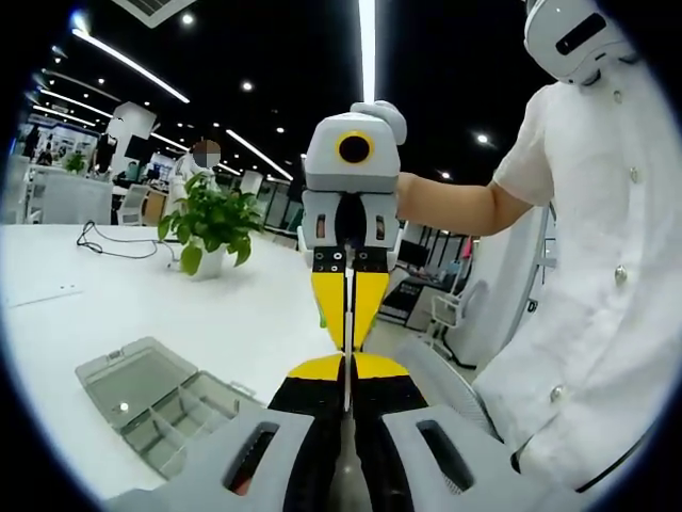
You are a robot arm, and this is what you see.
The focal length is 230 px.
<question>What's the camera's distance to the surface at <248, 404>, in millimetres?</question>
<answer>Roughly 207 millimetres.</answer>
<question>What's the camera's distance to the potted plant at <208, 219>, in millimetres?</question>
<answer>Roughly 554 millimetres.</answer>
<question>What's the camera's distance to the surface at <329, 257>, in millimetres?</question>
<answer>Roughly 149 millimetres.</answer>
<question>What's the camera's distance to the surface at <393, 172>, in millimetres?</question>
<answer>Roughly 172 millimetres.</answer>
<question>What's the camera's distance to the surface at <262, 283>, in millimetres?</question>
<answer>Roughly 787 millimetres.</answer>
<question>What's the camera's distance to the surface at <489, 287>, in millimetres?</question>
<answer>Roughly 2021 millimetres.</answer>
